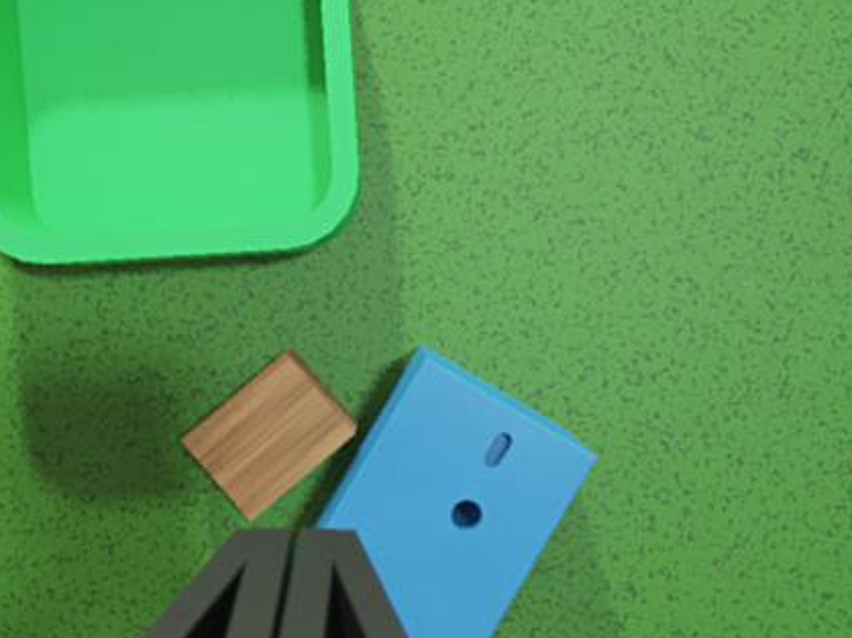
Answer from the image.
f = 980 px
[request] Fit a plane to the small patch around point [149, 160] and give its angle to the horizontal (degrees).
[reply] about 0°
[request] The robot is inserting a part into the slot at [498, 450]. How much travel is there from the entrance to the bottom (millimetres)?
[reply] about 5 millimetres
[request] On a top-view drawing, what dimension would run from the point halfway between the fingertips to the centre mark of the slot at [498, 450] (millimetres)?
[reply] about 36 millimetres
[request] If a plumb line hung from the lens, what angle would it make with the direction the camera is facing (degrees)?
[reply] about 3°
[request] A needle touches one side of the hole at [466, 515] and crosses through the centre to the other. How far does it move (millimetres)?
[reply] about 8 millimetres
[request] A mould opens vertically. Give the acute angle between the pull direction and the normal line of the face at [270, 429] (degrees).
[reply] about 0°
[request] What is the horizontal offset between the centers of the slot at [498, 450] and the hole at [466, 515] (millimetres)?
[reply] about 18 millimetres
